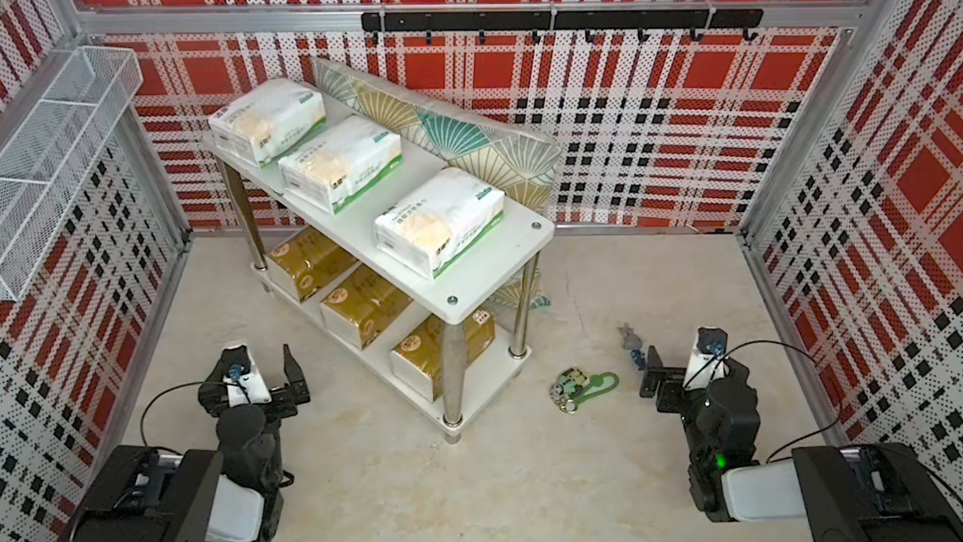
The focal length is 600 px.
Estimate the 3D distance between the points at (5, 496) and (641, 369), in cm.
94.2
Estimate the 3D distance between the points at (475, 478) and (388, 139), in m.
0.507
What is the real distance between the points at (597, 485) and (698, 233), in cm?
61.9
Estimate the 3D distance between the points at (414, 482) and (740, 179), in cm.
86.0
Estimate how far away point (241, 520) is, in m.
0.644
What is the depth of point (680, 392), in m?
0.843
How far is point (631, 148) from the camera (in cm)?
115.1
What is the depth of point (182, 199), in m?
1.229
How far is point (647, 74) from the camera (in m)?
1.028
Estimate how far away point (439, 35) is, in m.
0.958
